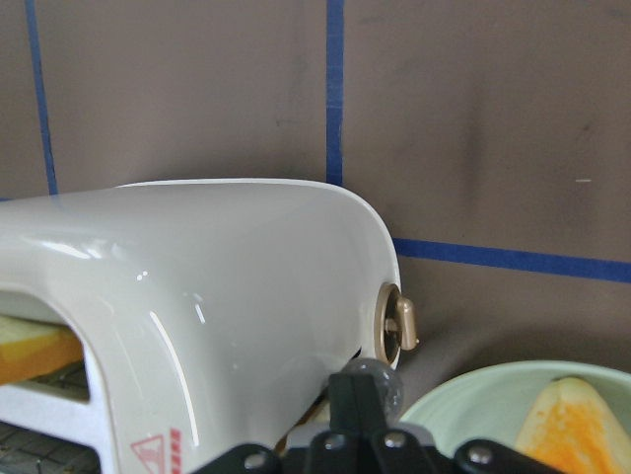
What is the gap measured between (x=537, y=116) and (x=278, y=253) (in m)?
0.144

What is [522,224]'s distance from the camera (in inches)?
8.99

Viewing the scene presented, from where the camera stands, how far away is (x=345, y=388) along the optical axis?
0.479ft

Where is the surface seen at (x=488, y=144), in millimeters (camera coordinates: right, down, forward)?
(84, -46, 226)

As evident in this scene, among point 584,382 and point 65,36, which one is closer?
point 584,382

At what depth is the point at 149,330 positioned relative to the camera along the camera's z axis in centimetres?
12.0

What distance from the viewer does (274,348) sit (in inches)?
5.53

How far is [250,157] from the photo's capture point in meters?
0.285

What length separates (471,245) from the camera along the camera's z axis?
0.790 feet

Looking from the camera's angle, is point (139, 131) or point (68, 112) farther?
point (68, 112)

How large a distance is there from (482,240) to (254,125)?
0.147 meters

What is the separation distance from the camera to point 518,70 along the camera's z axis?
21.4 centimetres

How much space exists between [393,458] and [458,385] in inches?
5.73

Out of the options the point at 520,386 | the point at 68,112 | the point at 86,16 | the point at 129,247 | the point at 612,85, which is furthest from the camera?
the point at 68,112

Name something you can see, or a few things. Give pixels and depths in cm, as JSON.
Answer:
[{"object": "toaster", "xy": [228, 277], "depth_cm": 13.6}]

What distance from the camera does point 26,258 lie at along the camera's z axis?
0.136 m

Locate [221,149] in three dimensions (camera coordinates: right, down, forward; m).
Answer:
(-0.061, -0.056, 0.292)

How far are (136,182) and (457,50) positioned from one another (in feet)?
0.756
